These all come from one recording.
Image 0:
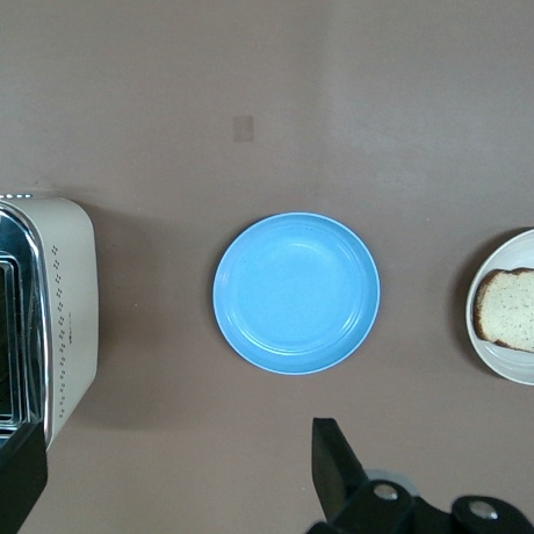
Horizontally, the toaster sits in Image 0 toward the left.
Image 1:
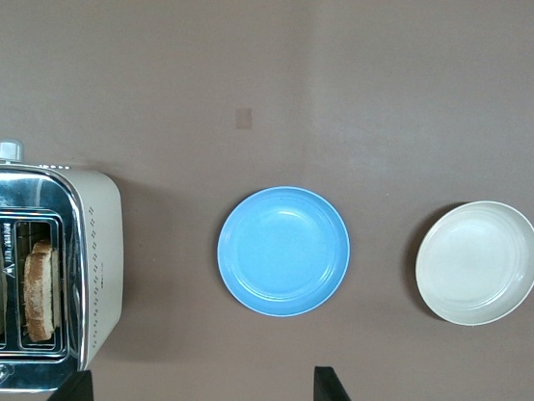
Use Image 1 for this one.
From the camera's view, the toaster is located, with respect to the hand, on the left.
